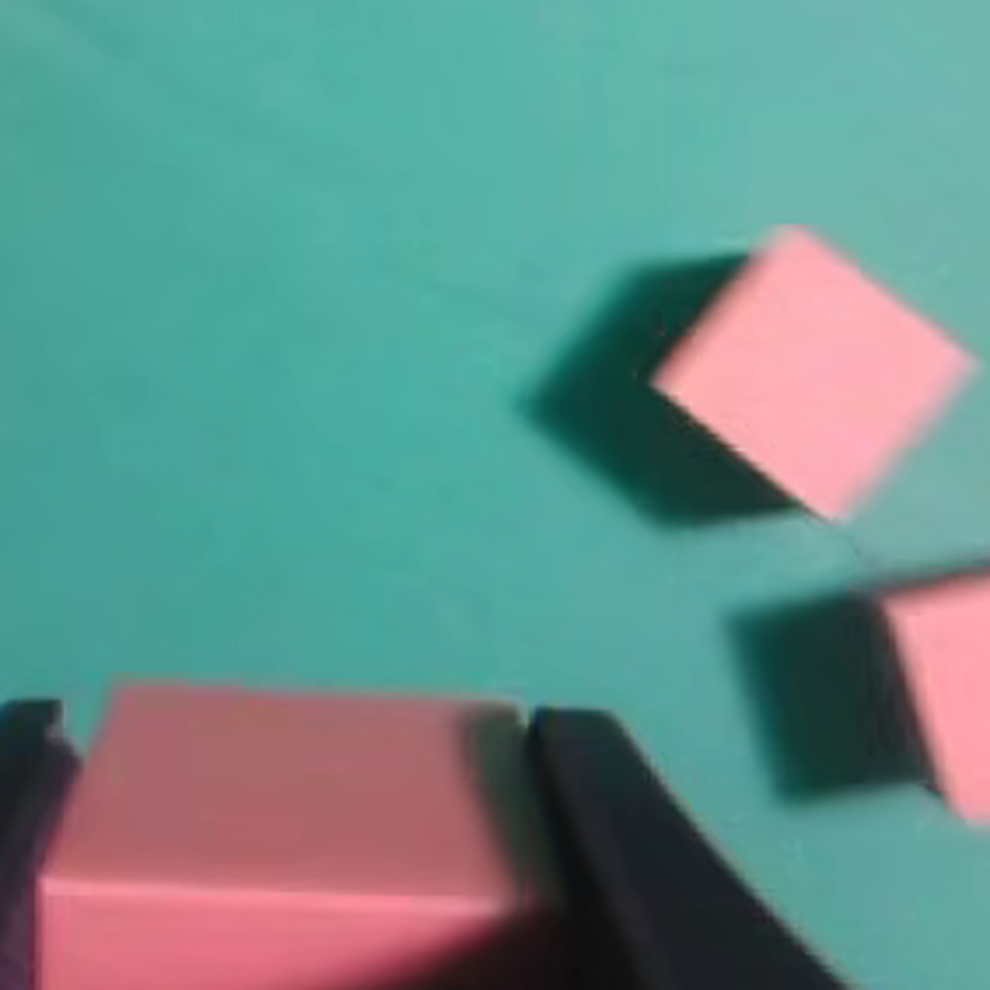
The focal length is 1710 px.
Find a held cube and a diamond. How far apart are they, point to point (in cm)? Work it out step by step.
Held cube: pixel (285, 897), depth ≈ 9.2 cm
Diamond: pixel (816, 369), depth ≈ 23.7 cm
Offset across the image ≈ 7.5 cm
Depth offset = 23.7 - 9.2 = 14.5 cm
Total distance = sqrt(offset across the image^2 + depth offset^2) = sqrt(7.5^2 + 14.5^2) = 16.3 cm
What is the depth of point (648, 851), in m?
0.095
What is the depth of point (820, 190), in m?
0.265
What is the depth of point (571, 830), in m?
0.098
